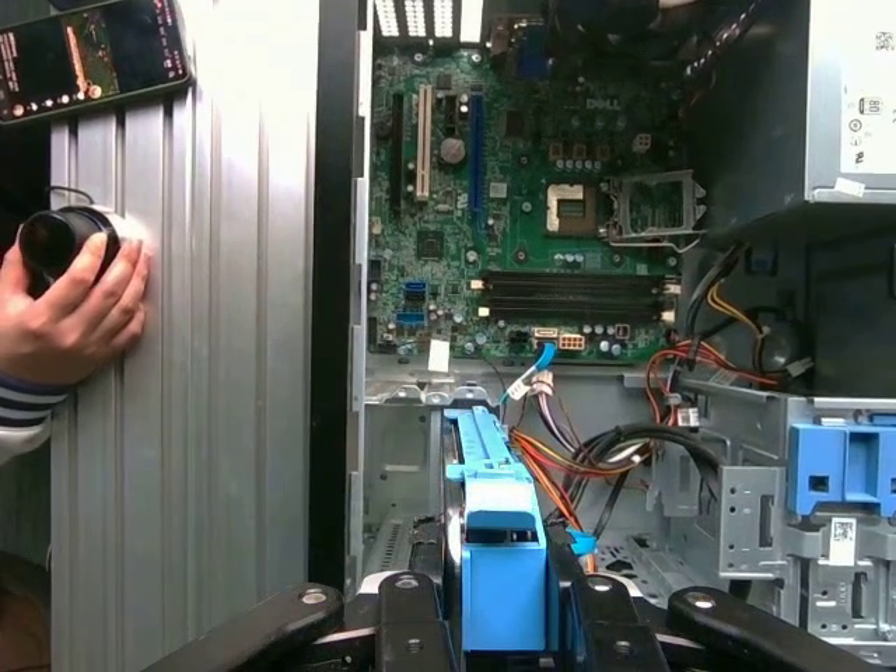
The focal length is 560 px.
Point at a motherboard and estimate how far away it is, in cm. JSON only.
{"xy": [536, 209], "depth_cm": 43.5}
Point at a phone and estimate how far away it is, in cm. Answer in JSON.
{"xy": [116, 52], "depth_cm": 44.2}
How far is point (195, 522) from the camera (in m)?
0.456
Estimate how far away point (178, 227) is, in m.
0.454
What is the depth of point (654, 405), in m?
0.422
